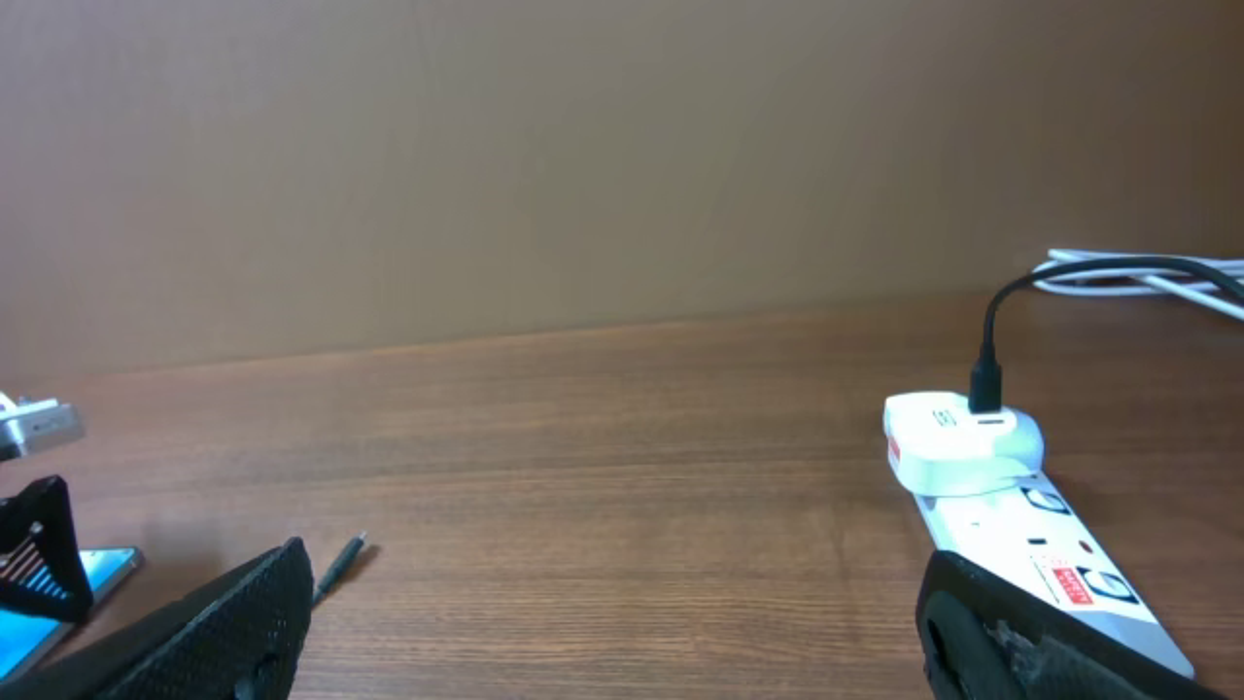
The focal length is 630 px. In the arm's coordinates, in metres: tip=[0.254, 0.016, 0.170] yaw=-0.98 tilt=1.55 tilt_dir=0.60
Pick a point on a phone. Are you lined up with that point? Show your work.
Phone: at (32, 634)
Spot straight below the gripper: below the image
Offset right in the image ≈ -0.353 m
Offset up in the image ≈ 0.170 m
Image right, in the arm's axes = (cos(yaw), sin(yaw)) = (cos(-0.98), sin(-0.98)) = (0.557, -0.830)
Image up, in the arm's axes = (-sin(yaw), cos(yaw)) = (0.830, 0.557)
Move = offset right × image right + offset up × image up = -0.353 × (0.557, -0.830) + 0.170 × (0.830, 0.557) = (-0.056, 0.388) m
New position = tip + move = (0.254, 0.016) + (-0.056, 0.388) = (0.198, 0.404) m
Distance to move = √((-0.056)² + 0.388²) = 0.392 m
Lined up (within 0.02 m)? 0.392 ≥ 0.02, so no
